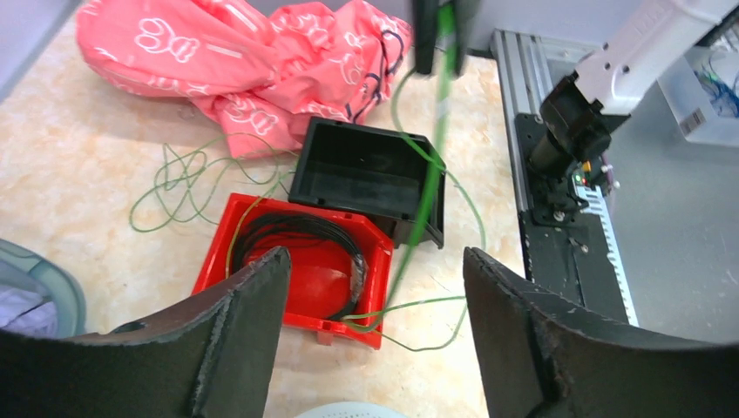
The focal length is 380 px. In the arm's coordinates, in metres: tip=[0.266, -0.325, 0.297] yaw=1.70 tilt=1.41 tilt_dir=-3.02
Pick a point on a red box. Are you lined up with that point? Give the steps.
Red box: at (322, 261)
Spot straight below the gripper: (360, 366)
Gap right in the image ≈ -0.048 m
Gap up in the image ≈ 0.112 m
Image right, in the arm's axes = (cos(yaw), sin(yaw)) = (cos(1.70), sin(1.70)) = (-0.129, 0.992)
Image up, in the arm's axes = (-sin(yaw), cos(yaw)) = (-0.992, -0.129)
Move = gap right × image right + gap up × image up = -0.048 × (-0.129, 0.992) + 0.112 × (-0.992, -0.129) = (-0.105, -0.062) m
Goal = tip + move = (0.266, -0.325) + (-0.105, -0.062) = (0.161, -0.387) m
Distance to move = √((-0.105)² + (-0.062)²) = 0.122 m
Lined up (within 0.02 m)? 0.122 ≥ 0.02, so no
